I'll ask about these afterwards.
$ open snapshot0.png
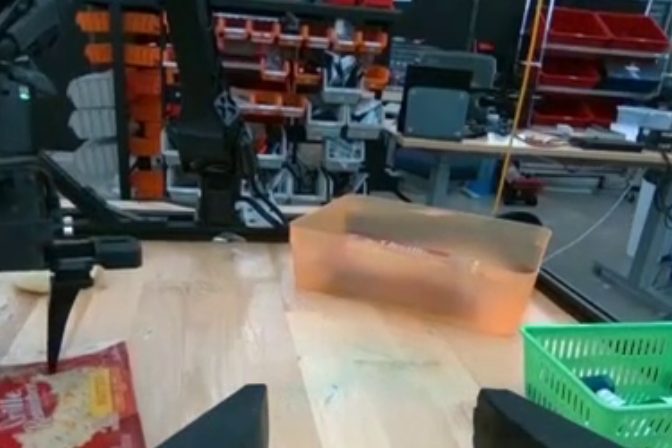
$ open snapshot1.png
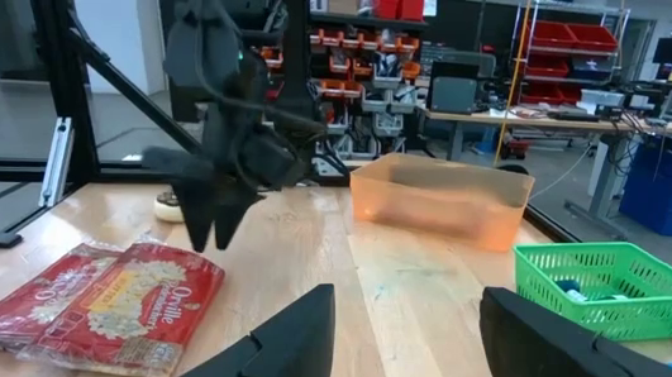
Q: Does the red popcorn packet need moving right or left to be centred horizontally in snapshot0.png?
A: right
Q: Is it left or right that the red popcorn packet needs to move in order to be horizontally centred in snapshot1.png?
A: right
